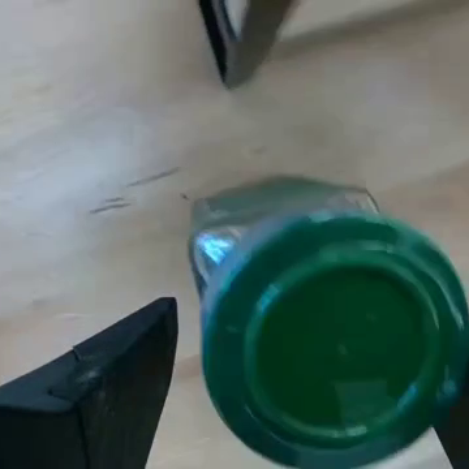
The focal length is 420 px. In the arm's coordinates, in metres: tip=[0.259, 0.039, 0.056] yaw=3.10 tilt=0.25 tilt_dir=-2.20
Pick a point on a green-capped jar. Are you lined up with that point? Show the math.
Green-capped jar: pixel (332, 339)
Going straight down, the gripper lands at: (282, 311)
Error right in the picture ≈ -0.002 m
Error up in the picture ≈ 0.010 m (measured parallel to the ground, though from here the point appears below the landing spot)
Picture right, in the arm's axes = (cos(yaw), sin(yaw)) = (cos(3.10), sin(3.10)) = (-0.999, 0.042)
Picture up, in the arm's axes = (-sin(yaw), cos(yaw)) = (-0.042, -0.999)
Move = error right × picture right + error up × picture up = -0.002 × (-0.999, 0.042) + 0.010 × (-0.042, -0.999) = (0.002, -0.010) m
New position = tip + move = (0.259, 0.039) + (0.002, -0.010) = (0.261, 0.029) m
Length of the move = √(0.002² + (-0.010)²) = 0.010 m
Lined up (within 0.02 m)? 0.010 < 0.02, so yes
